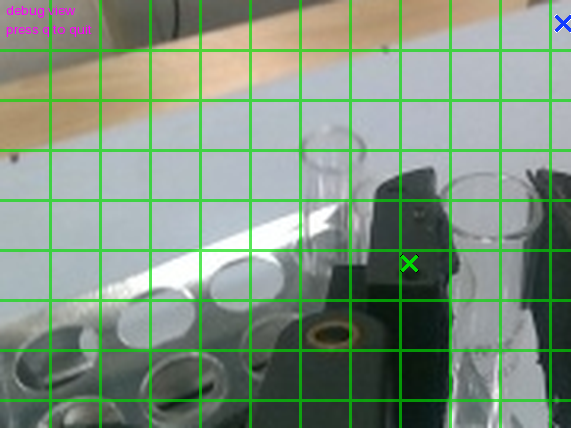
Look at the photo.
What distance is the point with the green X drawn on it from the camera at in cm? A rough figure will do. About 8cm.
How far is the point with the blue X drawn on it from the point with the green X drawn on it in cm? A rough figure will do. I get 37cm.
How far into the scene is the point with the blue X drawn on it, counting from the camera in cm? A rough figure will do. About 40cm from the camera.
